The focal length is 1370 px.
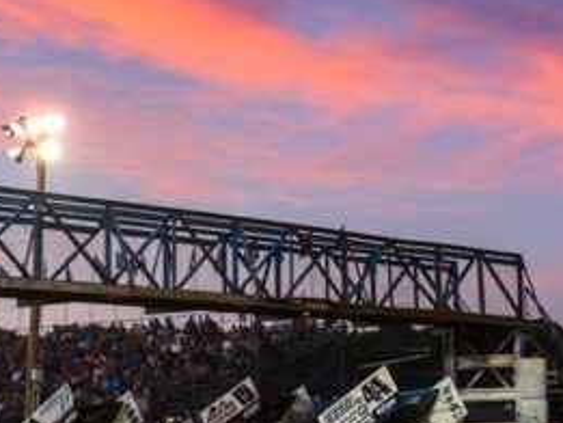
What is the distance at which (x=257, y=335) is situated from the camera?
50148mm

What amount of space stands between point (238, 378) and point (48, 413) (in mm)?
22657

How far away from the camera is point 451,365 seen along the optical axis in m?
42.2

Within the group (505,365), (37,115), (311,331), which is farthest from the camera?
(311,331)

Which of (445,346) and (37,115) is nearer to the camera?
(37,115)

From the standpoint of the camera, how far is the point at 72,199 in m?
32.6

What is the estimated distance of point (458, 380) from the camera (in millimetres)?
43140

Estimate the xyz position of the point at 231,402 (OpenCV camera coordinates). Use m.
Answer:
(-1.03, 4.01, 29.12)

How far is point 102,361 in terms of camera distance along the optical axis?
58.1m

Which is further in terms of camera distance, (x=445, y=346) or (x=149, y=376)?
(x=149, y=376)

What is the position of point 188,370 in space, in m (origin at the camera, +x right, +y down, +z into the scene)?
(-3.58, 6.15, 53.96)

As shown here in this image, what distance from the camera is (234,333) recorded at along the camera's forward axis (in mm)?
56611

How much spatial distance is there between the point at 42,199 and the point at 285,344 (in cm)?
2302

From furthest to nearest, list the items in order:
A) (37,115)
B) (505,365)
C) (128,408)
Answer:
(505,365)
(37,115)
(128,408)

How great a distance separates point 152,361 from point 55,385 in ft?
19.6

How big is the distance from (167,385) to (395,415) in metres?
31.0

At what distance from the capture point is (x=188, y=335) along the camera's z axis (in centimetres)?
5668

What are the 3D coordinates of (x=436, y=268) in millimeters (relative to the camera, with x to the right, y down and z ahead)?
(4731, 1741, 41511)

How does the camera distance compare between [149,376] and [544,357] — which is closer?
[544,357]

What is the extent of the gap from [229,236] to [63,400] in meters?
9.16

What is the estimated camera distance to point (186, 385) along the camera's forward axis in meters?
53.6

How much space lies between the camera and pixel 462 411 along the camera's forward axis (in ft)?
79.1

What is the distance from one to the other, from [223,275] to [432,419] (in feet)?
39.4
